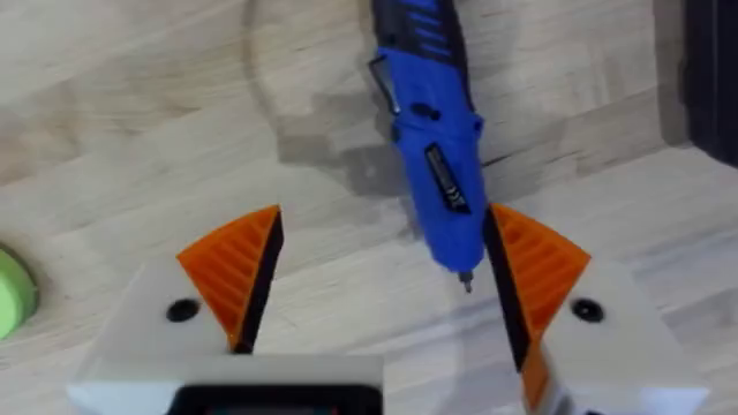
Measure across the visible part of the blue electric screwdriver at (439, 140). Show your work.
Actual span ≈ 5.0 cm
Edge pixels: (400, 150), (480, 131)
Span in pixels = sqrt((480 - 400)^2 + (150 - 131)^2) = 82 px
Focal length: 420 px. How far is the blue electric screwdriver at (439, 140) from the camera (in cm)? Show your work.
Depth = focal length * actual span / span in pixels = 420 * 5.0 / 82 = 25.6 cm
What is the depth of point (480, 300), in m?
0.340
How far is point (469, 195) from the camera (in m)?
0.259
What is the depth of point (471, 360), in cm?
36.5
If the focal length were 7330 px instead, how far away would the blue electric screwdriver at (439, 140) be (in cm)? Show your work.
Depth = focal length * actual span / span in pixels = 7330 * 5.0 / 82 = 447.0 cm
